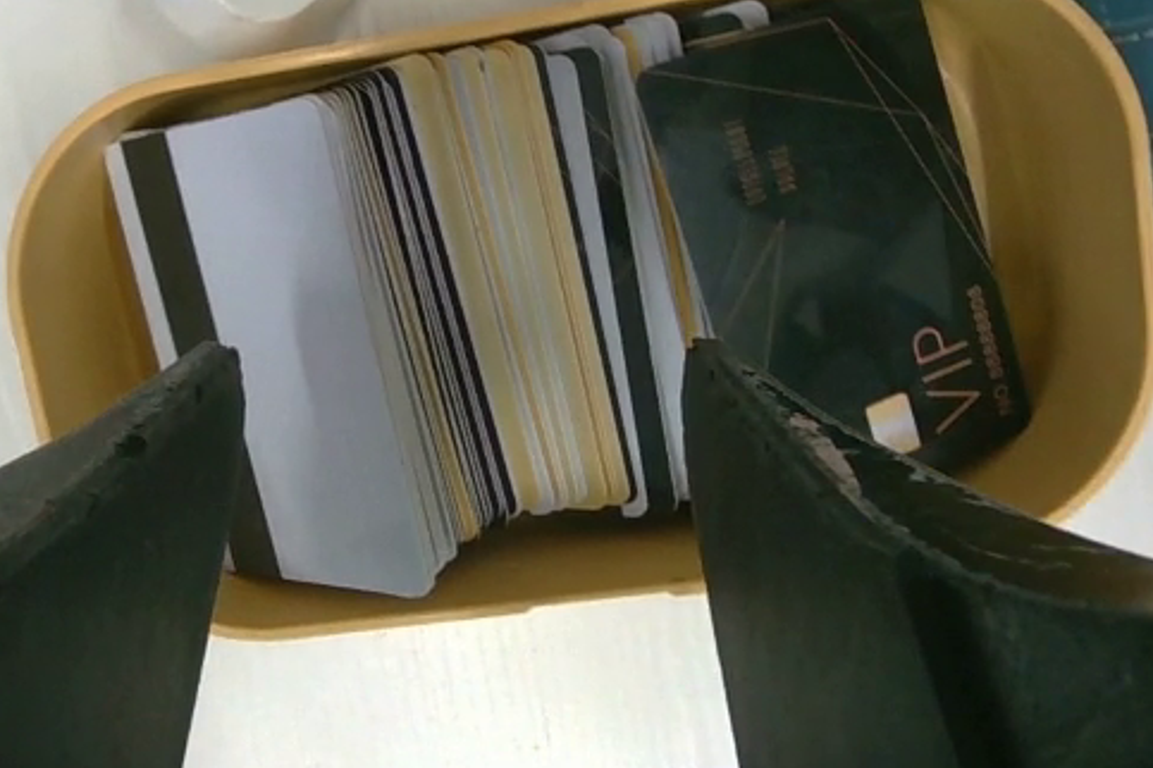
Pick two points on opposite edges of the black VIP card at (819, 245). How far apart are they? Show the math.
True size ≈ 5.2 cm
Opposite edges: (700, 278), (974, 203)
Size in pixels = √((974 - 700)² + (278 - 203)²) = 284 px
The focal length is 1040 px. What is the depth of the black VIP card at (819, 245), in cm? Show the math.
Distance from the camera = focal length × true size / size in pixels = 1040 × 5.2 / 284 = 19.0 cm
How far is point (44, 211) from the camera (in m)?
0.18
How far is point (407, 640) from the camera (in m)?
0.23
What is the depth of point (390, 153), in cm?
18.0
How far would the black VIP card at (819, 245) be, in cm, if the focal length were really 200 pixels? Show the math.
Distance from the camera = focal length × true size / size in pixels = 200 × 5.2 / 284 = 3.7 cm
